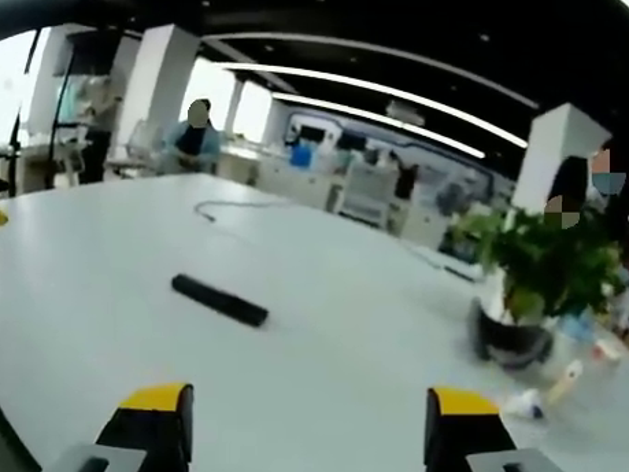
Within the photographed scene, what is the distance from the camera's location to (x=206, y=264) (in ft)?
1.558

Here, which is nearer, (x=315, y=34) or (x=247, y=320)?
(x=247, y=320)

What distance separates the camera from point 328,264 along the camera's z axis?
631mm

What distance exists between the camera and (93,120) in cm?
173.1

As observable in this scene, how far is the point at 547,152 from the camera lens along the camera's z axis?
7.453 feet

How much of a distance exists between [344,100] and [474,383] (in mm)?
5196

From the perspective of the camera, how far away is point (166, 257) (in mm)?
450

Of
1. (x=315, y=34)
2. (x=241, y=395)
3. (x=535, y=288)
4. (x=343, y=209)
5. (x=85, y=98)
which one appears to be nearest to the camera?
(x=241, y=395)

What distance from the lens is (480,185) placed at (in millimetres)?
4175

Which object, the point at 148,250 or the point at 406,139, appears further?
the point at 406,139

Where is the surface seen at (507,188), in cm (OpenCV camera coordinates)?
(318.5, -81.0, 396.2)

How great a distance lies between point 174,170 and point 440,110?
4.204 m

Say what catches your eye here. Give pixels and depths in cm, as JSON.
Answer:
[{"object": "remote", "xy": [219, 299], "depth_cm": 37.1}]

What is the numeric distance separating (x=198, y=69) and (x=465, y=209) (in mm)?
4418

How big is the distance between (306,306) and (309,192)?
240.1 centimetres

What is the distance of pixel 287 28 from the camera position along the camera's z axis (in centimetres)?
291.5

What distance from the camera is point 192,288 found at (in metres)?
0.373

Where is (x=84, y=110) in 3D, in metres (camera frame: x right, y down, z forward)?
(-1.794, -1.019, 1.577)
